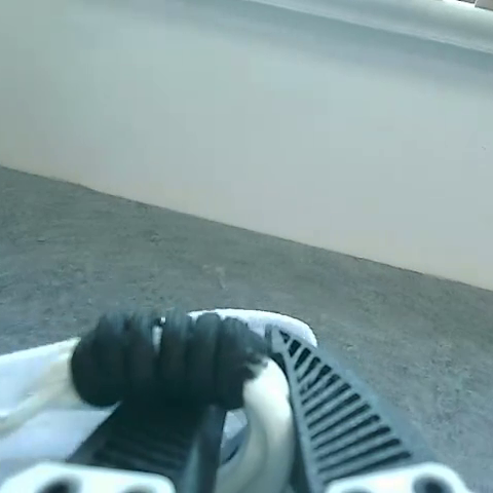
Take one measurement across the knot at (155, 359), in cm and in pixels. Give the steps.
Physical span ≈ 4.0 cm
Opposite edges: (72, 357), (261, 362)
Span in the image = √((261 − 72)² + (362 − 357)²) = 189 px
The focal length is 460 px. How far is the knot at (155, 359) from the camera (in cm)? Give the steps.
Depth = focal length × physical span ÷ span in the image = 460 × 4.0 ÷ 189 = 9.7 cm
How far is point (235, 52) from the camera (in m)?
0.448
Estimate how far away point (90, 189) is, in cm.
55.9
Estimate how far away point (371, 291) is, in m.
0.484
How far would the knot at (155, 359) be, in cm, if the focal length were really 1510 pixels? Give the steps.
Depth = focal length × physical span ÷ span in the image = 1510 × 4.0 ÷ 189 = 32.0 cm
